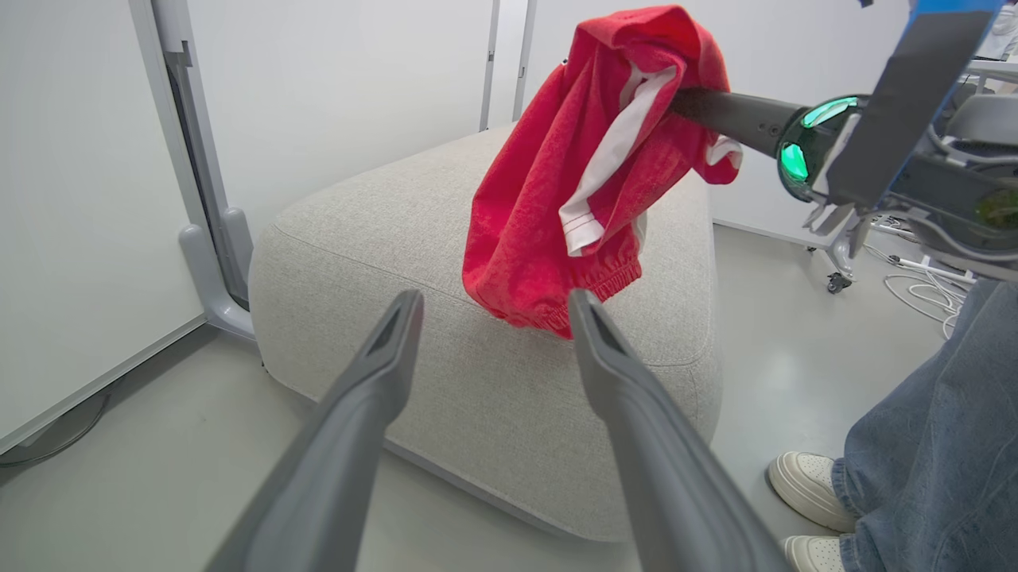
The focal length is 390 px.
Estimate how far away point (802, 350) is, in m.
0.907
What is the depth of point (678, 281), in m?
0.411
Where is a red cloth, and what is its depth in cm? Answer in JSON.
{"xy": [645, 48], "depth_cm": 16.7}
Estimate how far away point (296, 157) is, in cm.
75.5
